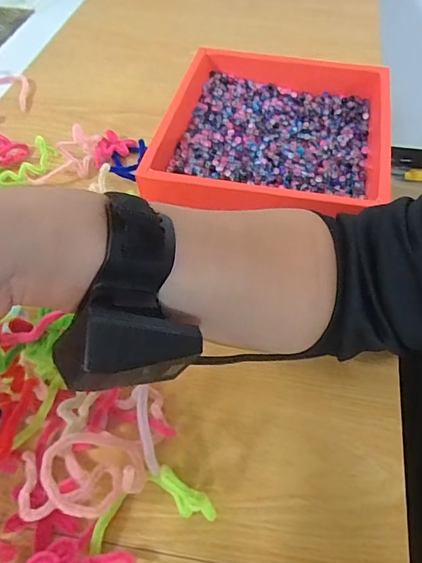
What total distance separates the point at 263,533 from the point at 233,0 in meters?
0.740

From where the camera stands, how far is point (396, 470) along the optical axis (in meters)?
0.316

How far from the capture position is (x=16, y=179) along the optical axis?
492 mm

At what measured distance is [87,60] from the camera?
63.3 centimetres

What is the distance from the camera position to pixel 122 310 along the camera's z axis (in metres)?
0.218

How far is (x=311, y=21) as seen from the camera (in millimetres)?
650

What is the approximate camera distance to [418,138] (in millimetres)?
1504

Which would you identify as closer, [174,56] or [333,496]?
[333,496]

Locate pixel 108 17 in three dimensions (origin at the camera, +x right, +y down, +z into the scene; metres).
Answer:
(-0.164, -0.420, 0.683)

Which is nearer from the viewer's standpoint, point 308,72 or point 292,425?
point 292,425

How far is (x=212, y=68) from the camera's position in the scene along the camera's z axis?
539 mm

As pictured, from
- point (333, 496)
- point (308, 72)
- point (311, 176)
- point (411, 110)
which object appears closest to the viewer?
point (333, 496)

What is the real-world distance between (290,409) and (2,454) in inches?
7.70

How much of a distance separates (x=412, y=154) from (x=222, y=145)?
137.0 cm

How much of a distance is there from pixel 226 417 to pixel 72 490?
0.360 feet

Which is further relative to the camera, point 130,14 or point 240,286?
point 130,14

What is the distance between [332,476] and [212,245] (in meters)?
0.190

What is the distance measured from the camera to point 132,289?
9.00 inches

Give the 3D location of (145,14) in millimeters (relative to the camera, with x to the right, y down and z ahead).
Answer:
(-107, -432, 687)

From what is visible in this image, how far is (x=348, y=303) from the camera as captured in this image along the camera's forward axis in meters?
0.290

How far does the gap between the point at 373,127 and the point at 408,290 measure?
0.300 m

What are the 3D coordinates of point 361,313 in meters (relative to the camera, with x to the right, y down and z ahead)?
(0.100, 0.021, 0.289)

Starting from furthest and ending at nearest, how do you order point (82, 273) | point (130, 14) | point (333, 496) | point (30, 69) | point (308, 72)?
point (130, 14), point (30, 69), point (308, 72), point (333, 496), point (82, 273)
